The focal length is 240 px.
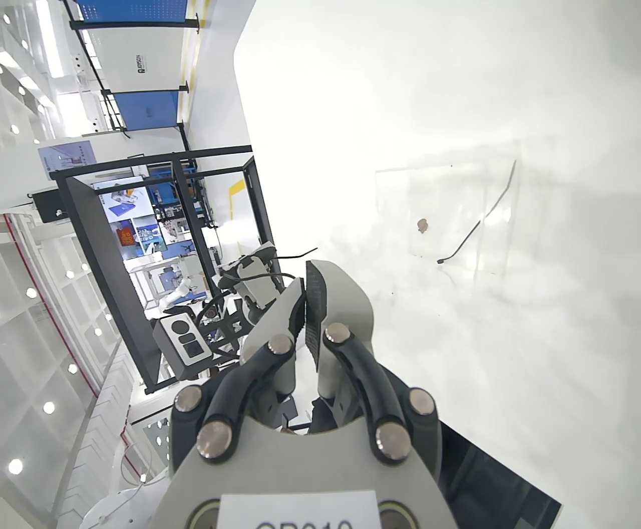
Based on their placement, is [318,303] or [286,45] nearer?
[318,303]

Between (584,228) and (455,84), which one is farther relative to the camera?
(455,84)

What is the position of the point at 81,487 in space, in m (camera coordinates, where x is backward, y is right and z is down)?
(-2.317, -2.651, 2.570)

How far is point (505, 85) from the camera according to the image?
0.150 meters

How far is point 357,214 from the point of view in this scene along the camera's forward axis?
317 mm

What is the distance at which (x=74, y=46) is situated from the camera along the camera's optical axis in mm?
2866

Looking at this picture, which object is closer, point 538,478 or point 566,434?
point 566,434

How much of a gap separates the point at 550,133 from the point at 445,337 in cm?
19.8

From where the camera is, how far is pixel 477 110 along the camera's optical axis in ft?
0.552

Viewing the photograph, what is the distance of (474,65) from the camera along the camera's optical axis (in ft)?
0.528

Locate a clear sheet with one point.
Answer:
(400, 200)

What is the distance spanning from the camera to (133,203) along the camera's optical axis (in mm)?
2839

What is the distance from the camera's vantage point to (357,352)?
77 millimetres

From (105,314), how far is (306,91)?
5578mm

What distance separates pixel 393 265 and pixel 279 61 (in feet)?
1.152

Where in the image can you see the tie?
(295, 255)

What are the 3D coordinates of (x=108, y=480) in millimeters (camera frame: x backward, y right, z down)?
(-2696, -2634, 2800)

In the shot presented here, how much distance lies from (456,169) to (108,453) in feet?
15.739

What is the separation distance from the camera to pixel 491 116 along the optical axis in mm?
163
